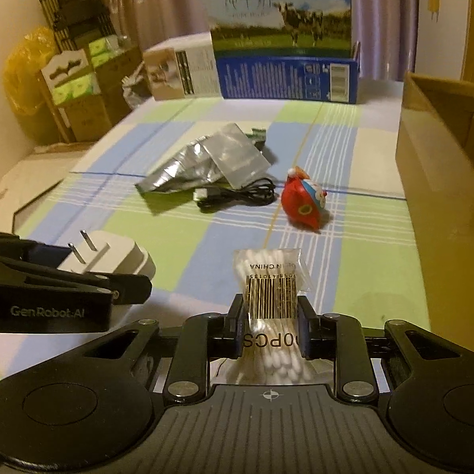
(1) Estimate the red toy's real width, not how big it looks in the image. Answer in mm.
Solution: 45
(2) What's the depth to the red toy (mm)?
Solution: 291
